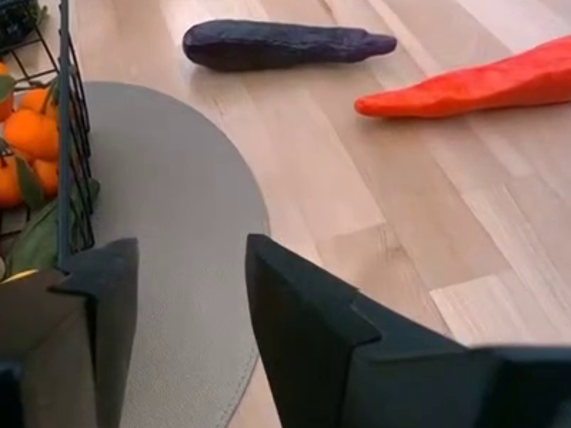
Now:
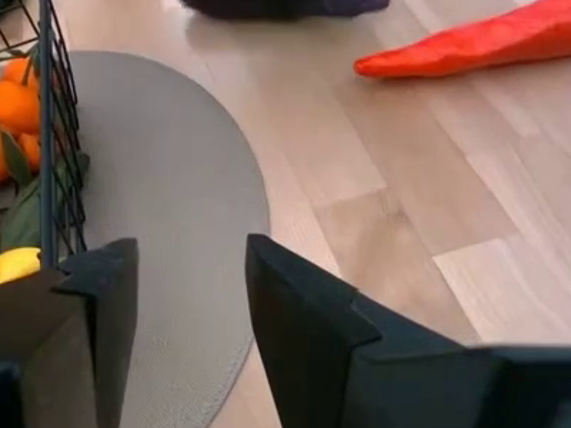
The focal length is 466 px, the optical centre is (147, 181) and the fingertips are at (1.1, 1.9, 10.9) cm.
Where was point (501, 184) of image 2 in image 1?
[495, 222]
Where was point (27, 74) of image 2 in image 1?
[46, 104]
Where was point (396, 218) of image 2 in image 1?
[394, 253]
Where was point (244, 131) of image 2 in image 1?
[249, 164]
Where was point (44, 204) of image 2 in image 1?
[62, 230]
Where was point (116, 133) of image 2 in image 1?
[126, 161]
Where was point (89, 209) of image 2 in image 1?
[98, 233]
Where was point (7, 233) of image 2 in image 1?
[20, 255]
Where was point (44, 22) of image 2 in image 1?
[64, 58]
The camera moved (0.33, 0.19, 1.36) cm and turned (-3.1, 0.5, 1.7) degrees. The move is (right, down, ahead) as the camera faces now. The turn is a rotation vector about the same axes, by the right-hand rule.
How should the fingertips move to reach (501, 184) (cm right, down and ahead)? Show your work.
In image 1: (495, 222)
Lens distortion: small, but the point shifts too little to triangulate reliably
Depth ≈ 26.0 cm
Right of the camera ≈ 20.1 cm
Down from the camera ≈ 0.2 cm
From the fingertips = (right, down, depth) - fingertips = (20.1, 0.2, 26.0) - (1.1, 1.9, 10.9) = (19.0, -1.7, 15.1) cm
Between the fingers? no
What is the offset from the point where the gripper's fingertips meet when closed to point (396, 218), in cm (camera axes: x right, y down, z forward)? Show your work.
In image 1: (394, 253)
Lens distortion: small
With the camera's turn undone = (394, 253) rotated by (3.1, -0.5, -1.7) degrees = (389, 220)
Parallax in x = 389 - 396 = -7 px, too small to triangulate
Depth ≈ 26.8 cm
Right of the camera ≈ 14.5 cm
Down from the camera ≈ 2.2 cm
From the fingertips = (right, down, depth) - fingertips = (14.5, 2.2, 26.8) - (1.1, 1.9, 10.9) = (13.4, 0.3, 15.9) cm
Between the fingers? no
